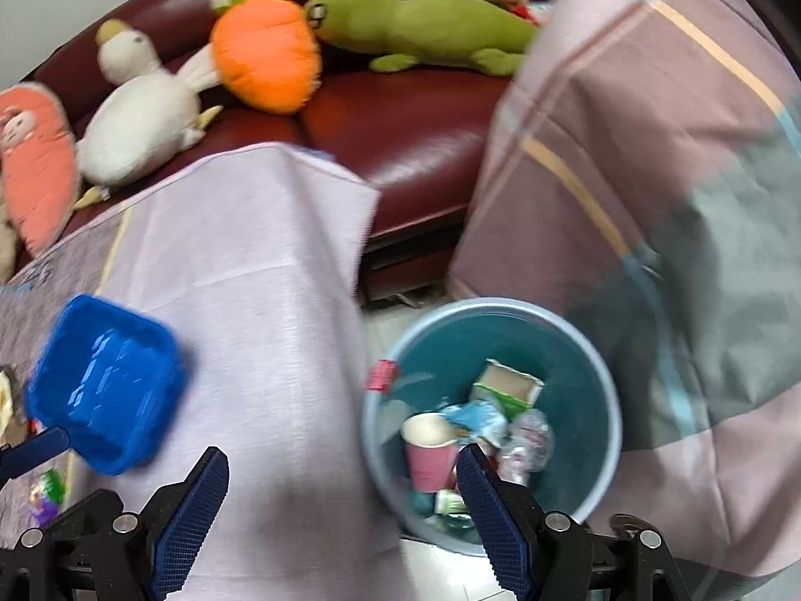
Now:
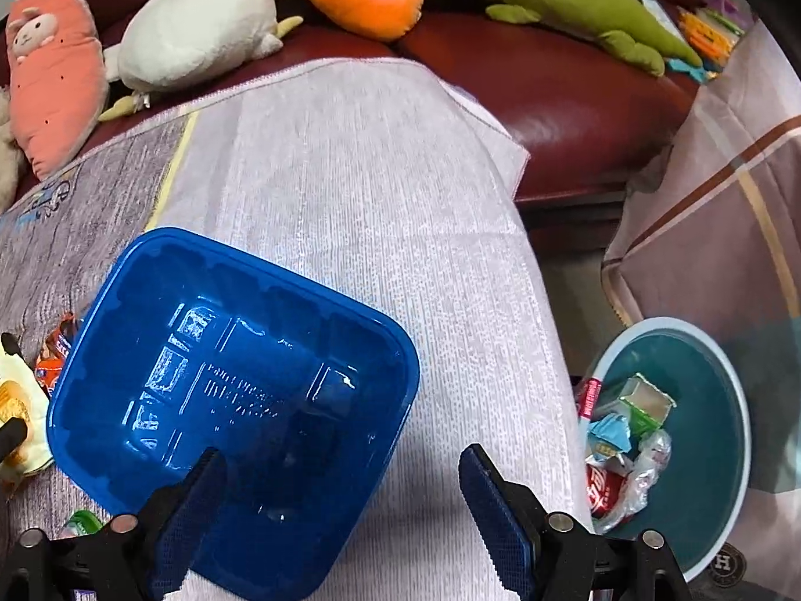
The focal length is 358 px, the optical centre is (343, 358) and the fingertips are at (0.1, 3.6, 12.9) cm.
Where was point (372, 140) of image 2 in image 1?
[218, 219]
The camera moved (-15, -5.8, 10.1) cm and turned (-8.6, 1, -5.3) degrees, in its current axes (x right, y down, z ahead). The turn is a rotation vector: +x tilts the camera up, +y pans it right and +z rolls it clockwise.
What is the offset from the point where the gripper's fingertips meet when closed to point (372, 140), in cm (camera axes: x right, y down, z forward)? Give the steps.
Match in image 1: (218, 219)
Lens distortion: too large to triangulate
Depth by eye ≈ 23.1 cm
Right of the camera ≈ 2.2 cm
Down from the camera ≈ -16.3 cm
Offset = (right, down, depth) - fingertips = (2.2, -16.3, 23.1) - (0.1, 3.6, 12.9) = (2.1, -19.9, 10.2) cm
Would the fingertips close on that exact spot? no
